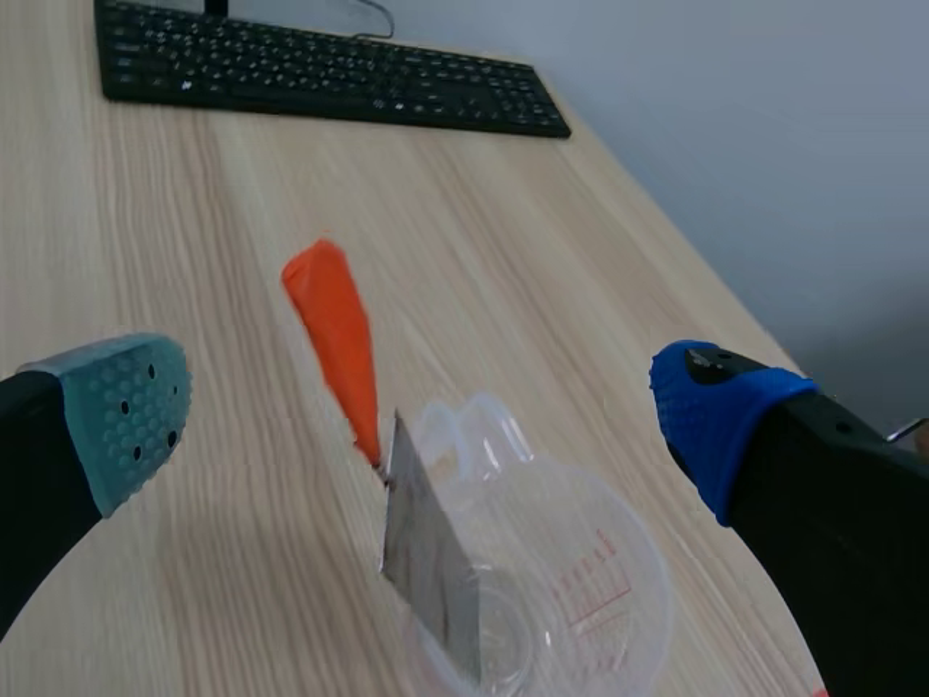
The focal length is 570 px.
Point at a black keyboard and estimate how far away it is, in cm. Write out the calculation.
Pixel: (320, 71)
Edges: (96, 47), (543, 84)
Size in the image = sqrt((543 - 96)^2 + (84 - 47)^2) = 449 px
True size ≈ 41.0 cm
Depth = focal length * true size / size in the image = 570 * 41.0 / 449 = 52.0 cm
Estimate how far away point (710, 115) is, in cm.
66.2
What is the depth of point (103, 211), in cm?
33.2
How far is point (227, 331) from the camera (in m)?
0.309
